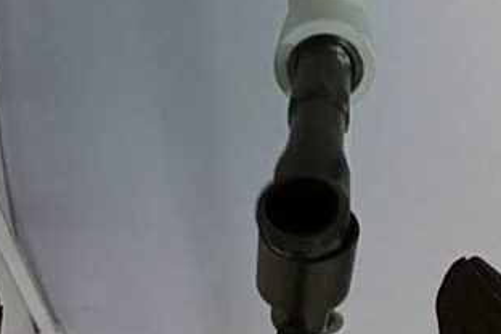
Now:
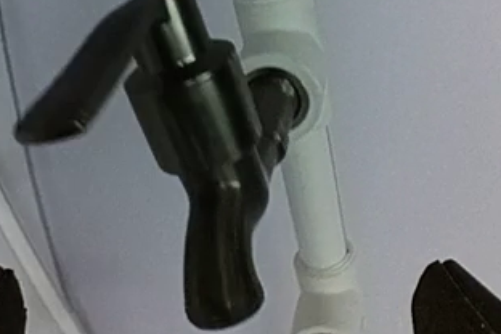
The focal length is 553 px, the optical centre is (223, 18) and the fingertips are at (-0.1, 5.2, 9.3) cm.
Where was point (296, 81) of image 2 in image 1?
[354, 52]
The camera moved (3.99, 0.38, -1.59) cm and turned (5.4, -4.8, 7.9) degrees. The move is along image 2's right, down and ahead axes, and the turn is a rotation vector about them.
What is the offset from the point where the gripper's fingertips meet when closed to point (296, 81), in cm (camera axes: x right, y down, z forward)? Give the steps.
Same point in image 1: (354, 52)
Lens distortion: small
Without the rotation = (354, 52) rotated by (-5.4, 4.8, -7.9) degrees = (413, 84)
Parallax in x = 413 - 296 = 117 px
Pixels from centre = 413 - 223 = 190 px
Depth = (focal length · move right - pixels from centre · move ahead) / parallax = (553 · 3.99 - 190 · (-1.59)) / 117 = (2206.47 - (-302.1)) / 117 = 2508.57 / 117 = 21.4 cm
Right of the camera = (x - centre x) · depth / focal length = (296 - 223) · 21.4 / 553 = 2.8 cm
Down from the camera = (y - centre y) · depth / focal length = (81 - 18) · 21.4 / 553 = 2.4 cm
From the fingertips = (right, down, depth) - fingertips = (2.8, 2.4, 21.4) - (-0.1, 5.2, 9.3) = (2.9, -2.8, 12.1) cm
Between the fingers? no
